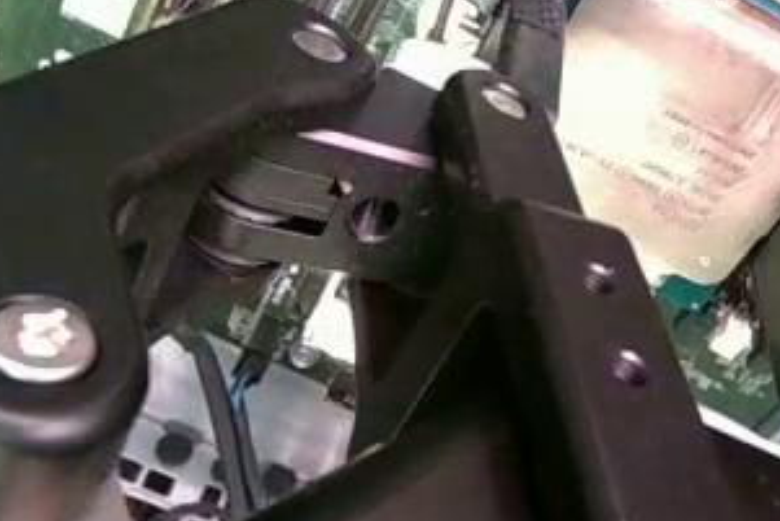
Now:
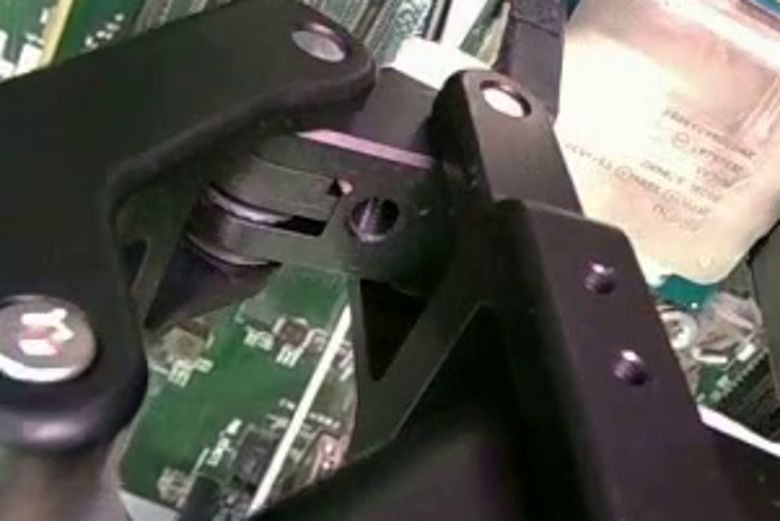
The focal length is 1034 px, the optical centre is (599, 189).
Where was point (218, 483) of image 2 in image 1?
[279, 320]
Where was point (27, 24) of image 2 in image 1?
out of view
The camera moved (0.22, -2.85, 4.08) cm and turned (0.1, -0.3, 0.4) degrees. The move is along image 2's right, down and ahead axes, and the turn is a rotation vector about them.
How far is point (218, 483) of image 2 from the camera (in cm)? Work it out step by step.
Match in image 1: (279, 320)
Lens distortion: small
Without the rotation = (279, 320) rotated by (-0.1, 0.3, -0.4) degrees = (286, 324)
Shift in y = 324 - 483 = -159 px
Pixels from centre = 324 - 189 = 135 px
Depth = (focal length * move down - pixels from centre * move ahead) / shift = (1034 * (-2.85) - 135 * 4.08) / (-159) = (-2946.9 - 550.8) / (-159) = -3497.7 / (-159) = 22.0 cm
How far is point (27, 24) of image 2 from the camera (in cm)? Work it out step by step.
Match in image 1: out of view, so can't triangulate
Depth by eye ~ 15.8 cm
